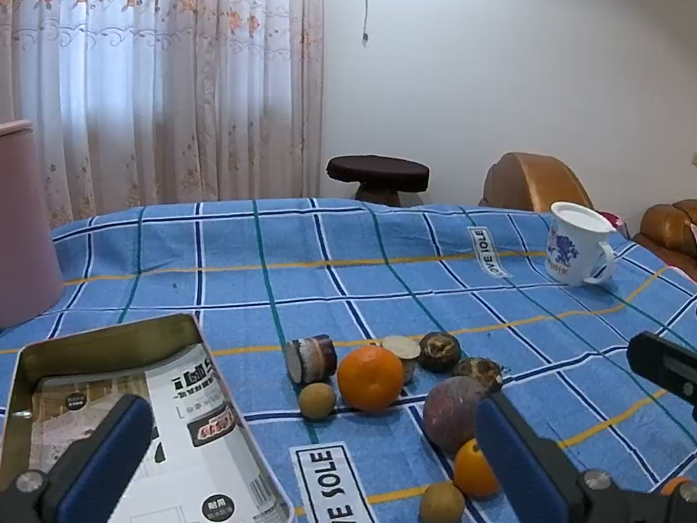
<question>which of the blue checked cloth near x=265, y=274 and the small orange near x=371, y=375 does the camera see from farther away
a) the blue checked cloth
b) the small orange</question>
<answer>a)</answer>
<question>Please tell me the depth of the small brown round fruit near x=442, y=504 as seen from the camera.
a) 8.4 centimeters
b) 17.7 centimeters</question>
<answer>b)</answer>
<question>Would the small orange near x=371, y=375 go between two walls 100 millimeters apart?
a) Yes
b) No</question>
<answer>a)</answer>
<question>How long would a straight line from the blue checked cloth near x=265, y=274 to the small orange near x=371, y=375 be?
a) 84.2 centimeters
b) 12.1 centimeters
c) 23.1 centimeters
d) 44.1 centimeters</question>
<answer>c)</answer>
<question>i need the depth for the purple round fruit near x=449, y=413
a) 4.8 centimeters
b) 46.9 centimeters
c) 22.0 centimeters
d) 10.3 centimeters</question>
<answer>c)</answer>
